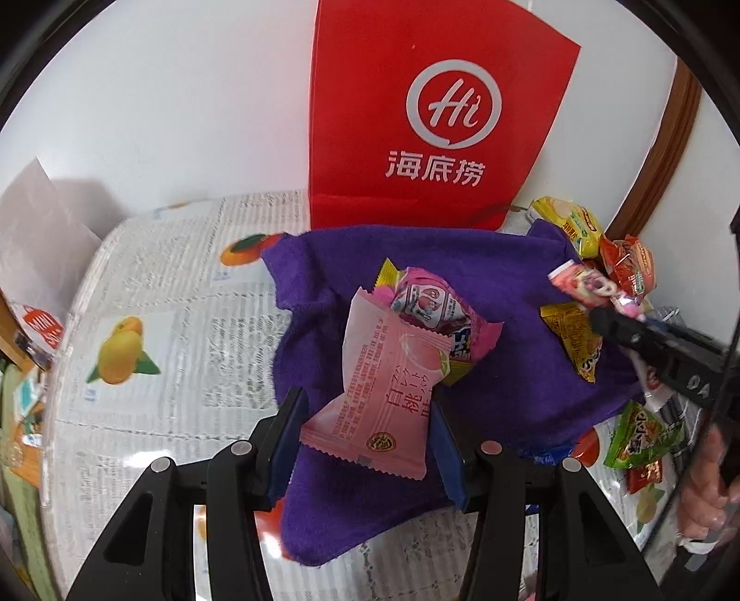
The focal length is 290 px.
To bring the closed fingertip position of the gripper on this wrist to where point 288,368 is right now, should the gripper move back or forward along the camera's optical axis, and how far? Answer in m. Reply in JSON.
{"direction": "forward", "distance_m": 0.021}

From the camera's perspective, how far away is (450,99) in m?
0.163

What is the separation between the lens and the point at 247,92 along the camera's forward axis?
0.703 ft

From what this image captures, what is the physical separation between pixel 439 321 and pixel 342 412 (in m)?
0.081

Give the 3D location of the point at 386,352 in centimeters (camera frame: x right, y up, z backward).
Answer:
(0.9, -1.3, -11.3)

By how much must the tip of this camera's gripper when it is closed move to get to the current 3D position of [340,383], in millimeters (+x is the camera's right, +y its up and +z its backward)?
(-14, -2, -34)

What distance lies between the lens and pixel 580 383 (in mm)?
209

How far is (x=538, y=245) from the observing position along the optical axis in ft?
0.923

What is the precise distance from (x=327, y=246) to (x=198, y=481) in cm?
19.8

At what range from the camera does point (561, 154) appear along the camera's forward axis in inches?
12.69

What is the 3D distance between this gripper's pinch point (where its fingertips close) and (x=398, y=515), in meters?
0.077

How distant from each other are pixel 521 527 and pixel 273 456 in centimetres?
6.7

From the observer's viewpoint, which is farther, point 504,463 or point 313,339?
point 313,339

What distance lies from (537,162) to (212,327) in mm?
491

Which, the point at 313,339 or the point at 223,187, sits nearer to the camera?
the point at 313,339

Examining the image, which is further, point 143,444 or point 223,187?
point 223,187

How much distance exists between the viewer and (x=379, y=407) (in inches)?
4.02

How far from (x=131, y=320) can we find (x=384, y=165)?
10.40 inches

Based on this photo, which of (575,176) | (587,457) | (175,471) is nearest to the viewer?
(175,471)

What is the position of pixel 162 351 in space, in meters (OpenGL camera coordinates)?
(-0.161, -0.024, -0.183)

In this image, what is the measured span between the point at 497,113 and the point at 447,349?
0.208 meters

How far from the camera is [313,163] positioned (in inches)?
8.23

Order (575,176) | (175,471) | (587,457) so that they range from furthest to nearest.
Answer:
(575,176), (587,457), (175,471)

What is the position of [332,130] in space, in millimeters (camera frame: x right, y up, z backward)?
(-25, 149, -183)

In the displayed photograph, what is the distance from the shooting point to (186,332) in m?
0.197

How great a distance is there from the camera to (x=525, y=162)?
0.725 feet

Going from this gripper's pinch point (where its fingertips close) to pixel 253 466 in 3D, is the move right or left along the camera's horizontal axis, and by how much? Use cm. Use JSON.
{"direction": "left", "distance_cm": 3.2}
